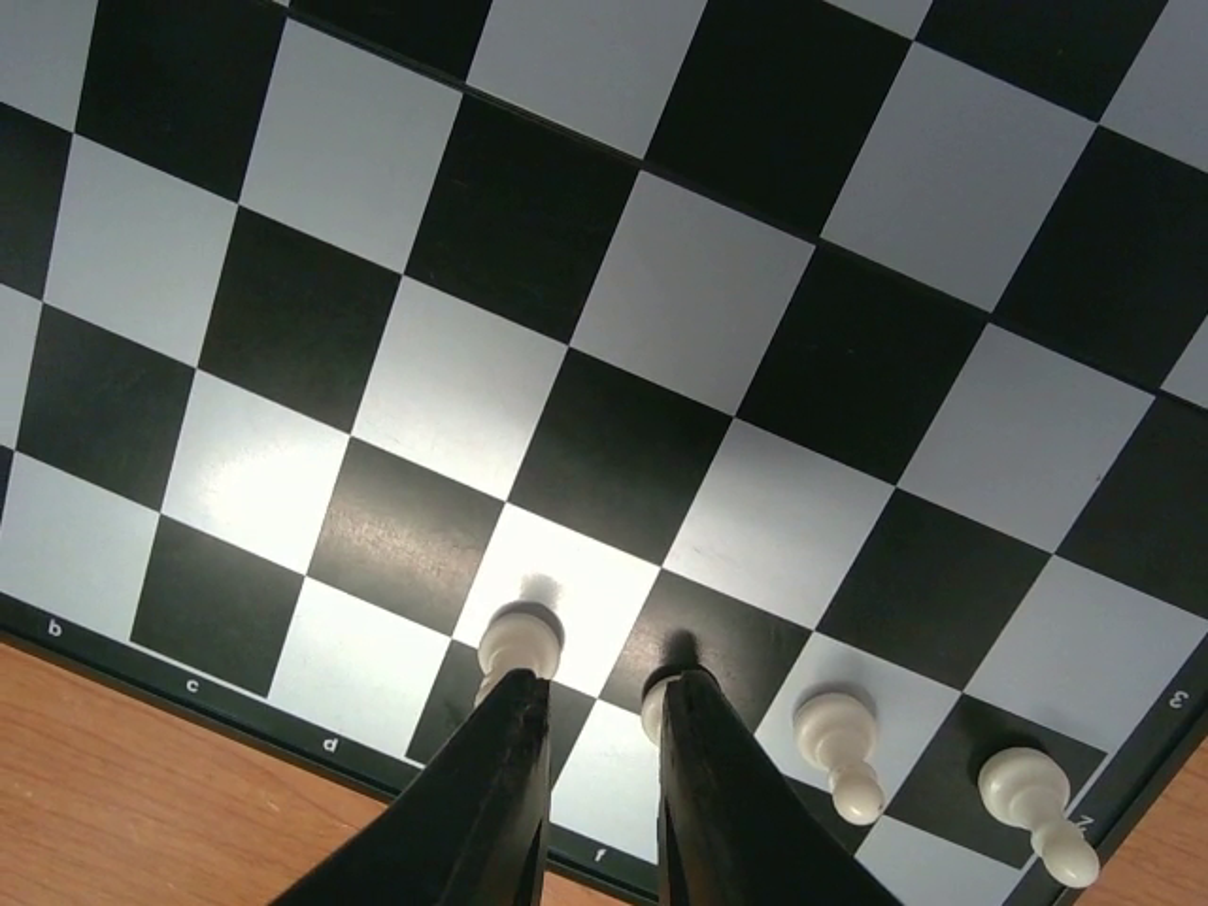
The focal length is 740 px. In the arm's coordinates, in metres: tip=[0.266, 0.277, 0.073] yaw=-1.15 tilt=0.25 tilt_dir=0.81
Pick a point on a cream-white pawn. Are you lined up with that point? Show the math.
Cream-white pawn: at (518, 640)
Going straight down, the gripper lands at: (638, 561)
Gap right in the picture: about -0.023 m
Gap up in the picture: about -0.014 m
Picture right, in the arm's axes = (cos(yaw), sin(yaw)) = (cos(-1.15), sin(-1.15)) = (0.408, -0.913)
Picture up, in the arm's axes = (-sin(yaw), cos(yaw)) = (0.913, 0.408)
Move = gap right * picture right + gap up * picture up = -0.023 * (0.408, -0.913) + (-0.014) * (0.913, 0.408) = (-0.022, 0.015) m
Goal = tip + move = (0.266, 0.277) + (-0.022, 0.015) = (0.244, 0.292) m
Distance to move = sqrt((-0.022)^2 + 0.015^2) = 0.027 m
Lined up (within 0.02 m)? 0.027 >= 0.02, so no
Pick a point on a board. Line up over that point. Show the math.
Board: at (761, 340)
Going straight down, the gripper lands at: (638, 561)
Gap right in the picture: about 0.021 m
Gap up in the picture: about 0.042 m
Picture right, in the arm's axes = (cos(yaw), sin(yaw)) = (cos(-1.15), sin(-1.15)) = (0.408, -0.913)
Picture up, in the arm's axes = (-sin(yaw), cos(yaw)) = (0.913, 0.408)
Move = gap right * picture right + gap up * picture up = 0.021 * (0.408, -0.913) + 0.042 * (0.913, 0.408) = (0.047, -0.002) m
Goal = tip + move = (0.266, 0.277) + (0.047, -0.002) = (0.313, 0.275) m
Distance to move = sqrt(0.047^2 + (-0.002)^2) = 0.047 m
Lined up already (within 0.02 m)? 0.047 >= 0.02, so no
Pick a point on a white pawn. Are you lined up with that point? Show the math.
White pawn: at (1022, 782)
Going straight down, the gripper lands at: (638, 561)
Gap right in the picture: about 0.073 m
Gap up in the picture: about -0.040 m
Picture right, in the arm's axes = (cos(yaw), sin(yaw)) = (cos(-1.15), sin(-1.15)) = (0.408, -0.913)
Picture up, in the arm's axes = (-sin(yaw), cos(yaw)) = (0.913, 0.408)
Move = gap right * picture right + gap up * picture up = 0.073 * (0.408, -0.913) + (-0.040) * (0.913, 0.408) = (-0.007, -0.083) m
Goal = tip + move = (0.266, 0.277) + (-0.007, -0.083) = (0.259, 0.194) m
Distance to move = sqrt((-0.007)^2 + (-0.083)^2) = 0.083 m
Lined up (within 0.02 m)? 0.083 >= 0.02, so no
